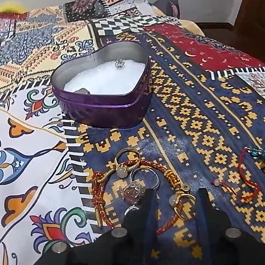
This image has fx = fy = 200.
distance camera to pixel 73,168: 15.2 cm
distance camera to the purple heart-shaped tin at pixel 108,98: 14.8 cm
distance camera to pixel 28,196: 13.2 cm
